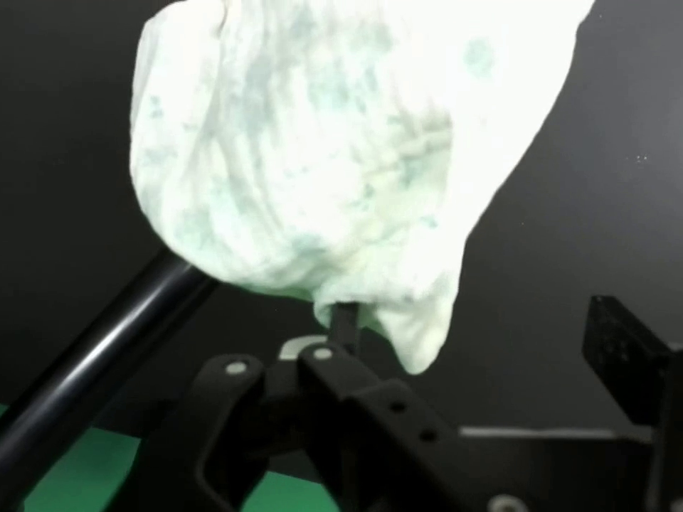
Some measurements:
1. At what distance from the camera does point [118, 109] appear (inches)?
Around 11.9in.
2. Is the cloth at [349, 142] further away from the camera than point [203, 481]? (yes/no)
Yes.
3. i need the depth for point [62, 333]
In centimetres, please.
It's 34.1cm away.
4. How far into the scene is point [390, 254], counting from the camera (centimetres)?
Roughly 14.3cm.
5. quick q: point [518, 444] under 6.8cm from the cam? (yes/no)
No.
